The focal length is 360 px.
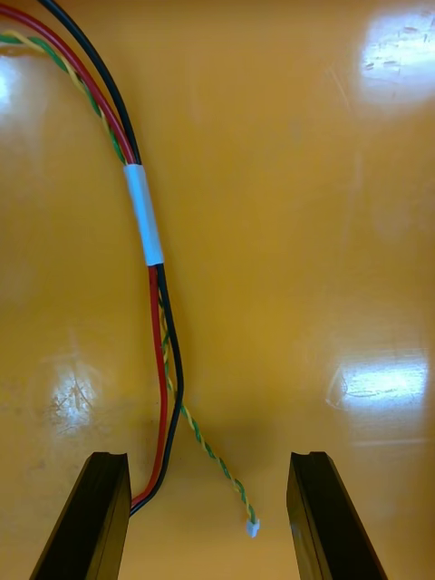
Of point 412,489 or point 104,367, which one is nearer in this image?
point 104,367

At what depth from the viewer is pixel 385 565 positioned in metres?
0.147

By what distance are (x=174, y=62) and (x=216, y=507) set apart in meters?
0.140

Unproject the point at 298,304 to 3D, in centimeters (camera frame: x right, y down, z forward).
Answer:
(2.5, 0.4, 10.0)

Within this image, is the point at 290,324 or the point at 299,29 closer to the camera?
the point at 299,29

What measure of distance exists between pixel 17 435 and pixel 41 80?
0.339ft

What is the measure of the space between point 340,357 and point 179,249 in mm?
58

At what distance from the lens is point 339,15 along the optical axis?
0.248 feet

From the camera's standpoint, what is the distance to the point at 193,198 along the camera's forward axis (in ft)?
0.291

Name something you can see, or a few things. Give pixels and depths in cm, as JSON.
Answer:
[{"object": "white sleeve", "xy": [146, 218], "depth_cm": 8.7}]

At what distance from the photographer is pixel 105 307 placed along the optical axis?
99 mm

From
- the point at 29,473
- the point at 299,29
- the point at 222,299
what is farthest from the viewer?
the point at 29,473

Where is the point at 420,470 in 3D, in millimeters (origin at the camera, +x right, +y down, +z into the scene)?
(76, 65, 126)

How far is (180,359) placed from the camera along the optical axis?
0.104 meters

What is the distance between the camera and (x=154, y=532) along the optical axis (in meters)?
0.134

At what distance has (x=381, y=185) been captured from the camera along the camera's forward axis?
0.292ft

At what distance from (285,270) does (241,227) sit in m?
0.017

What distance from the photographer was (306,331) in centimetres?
10.4
